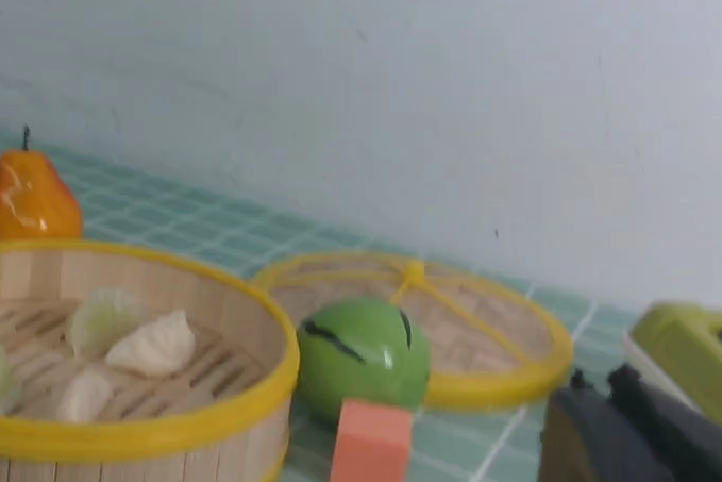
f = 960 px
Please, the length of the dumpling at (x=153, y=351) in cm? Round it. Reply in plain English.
The real-world length of the dumpling at (x=153, y=351) comes to approximately 4 centimeters.
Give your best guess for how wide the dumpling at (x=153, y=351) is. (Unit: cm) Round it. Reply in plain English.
The dumpling at (x=153, y=351) is approximately 3 centimeters in width.
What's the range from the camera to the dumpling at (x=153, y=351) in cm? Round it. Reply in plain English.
The distance from the camera to the dumpling at (x=153, y=351) is 52 centimeters.
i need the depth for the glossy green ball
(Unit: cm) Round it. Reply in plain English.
In this image, the depth of the glossy green ball is roughly 52 centimeters.
